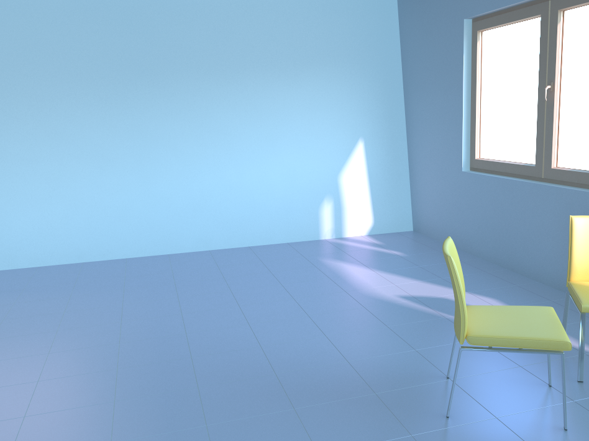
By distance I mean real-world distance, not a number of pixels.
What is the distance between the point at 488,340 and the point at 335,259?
2.66m

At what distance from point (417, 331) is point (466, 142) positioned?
2.18 metres

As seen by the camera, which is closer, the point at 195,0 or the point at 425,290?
the point at 425,290

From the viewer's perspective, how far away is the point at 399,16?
564cm

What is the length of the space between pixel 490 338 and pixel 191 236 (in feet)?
11.8

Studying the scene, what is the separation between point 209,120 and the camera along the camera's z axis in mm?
5200

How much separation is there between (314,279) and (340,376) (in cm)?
161

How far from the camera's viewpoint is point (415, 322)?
336 cm

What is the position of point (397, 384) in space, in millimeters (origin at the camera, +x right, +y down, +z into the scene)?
(491, 778, 2620)

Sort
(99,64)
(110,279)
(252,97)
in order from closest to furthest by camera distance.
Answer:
(110,279) → (99,64) → (252,97)

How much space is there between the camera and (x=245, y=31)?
5.25 meters

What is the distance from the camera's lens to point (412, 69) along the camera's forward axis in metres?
5.48

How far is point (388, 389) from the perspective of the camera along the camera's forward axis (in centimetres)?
258

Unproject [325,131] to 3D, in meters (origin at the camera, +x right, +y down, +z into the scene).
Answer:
(0.31, -0.89, 5.51)

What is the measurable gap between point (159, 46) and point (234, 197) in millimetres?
1554

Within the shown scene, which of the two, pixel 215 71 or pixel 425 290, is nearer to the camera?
pixel 425 290

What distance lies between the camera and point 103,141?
4976 mm

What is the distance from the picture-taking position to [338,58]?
5510 mm

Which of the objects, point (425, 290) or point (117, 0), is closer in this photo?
point (425, 290)

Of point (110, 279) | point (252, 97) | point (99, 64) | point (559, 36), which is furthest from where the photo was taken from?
point (252, 97)

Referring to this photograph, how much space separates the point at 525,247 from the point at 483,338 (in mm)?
2120

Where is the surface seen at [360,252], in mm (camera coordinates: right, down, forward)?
(597, 294, 5022)

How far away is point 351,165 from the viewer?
220 inches
